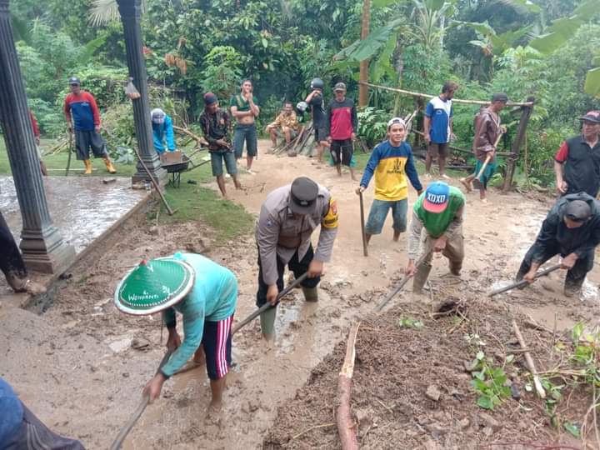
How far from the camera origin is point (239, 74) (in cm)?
1348

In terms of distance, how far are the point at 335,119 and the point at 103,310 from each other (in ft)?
18.4

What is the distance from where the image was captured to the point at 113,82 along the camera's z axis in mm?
12500

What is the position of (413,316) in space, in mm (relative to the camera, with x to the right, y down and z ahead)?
(933, 749, 3604)

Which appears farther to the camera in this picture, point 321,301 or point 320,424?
point 321,301

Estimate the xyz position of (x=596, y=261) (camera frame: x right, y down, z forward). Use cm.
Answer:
(377, 46, 559)

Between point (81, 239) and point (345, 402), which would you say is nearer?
point (345, 402)

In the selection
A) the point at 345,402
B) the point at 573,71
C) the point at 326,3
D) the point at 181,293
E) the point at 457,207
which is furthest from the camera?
the point at 326,3

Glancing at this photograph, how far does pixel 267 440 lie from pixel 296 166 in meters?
7.60

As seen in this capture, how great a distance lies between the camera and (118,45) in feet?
52.6

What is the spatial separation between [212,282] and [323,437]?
1118 millimetres

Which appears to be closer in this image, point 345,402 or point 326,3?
point 345,402

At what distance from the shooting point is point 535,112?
859 centimetres

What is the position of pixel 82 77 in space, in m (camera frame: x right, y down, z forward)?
(-6.24, -4.21, 12.58)

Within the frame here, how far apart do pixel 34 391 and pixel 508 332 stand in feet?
11.4

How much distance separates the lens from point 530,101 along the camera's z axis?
7.69 meters

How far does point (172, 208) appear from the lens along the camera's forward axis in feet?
22.3

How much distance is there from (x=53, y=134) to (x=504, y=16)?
15.1 m

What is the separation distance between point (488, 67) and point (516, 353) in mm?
14330

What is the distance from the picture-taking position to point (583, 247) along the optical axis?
4.34 meters

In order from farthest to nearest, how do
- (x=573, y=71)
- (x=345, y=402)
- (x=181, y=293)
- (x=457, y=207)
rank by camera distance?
(x=573, y=71) → (x=457, y=207) → (x=345, y=402) → (x=181, y=293)

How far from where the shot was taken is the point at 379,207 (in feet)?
18.0

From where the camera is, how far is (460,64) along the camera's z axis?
1569 cm
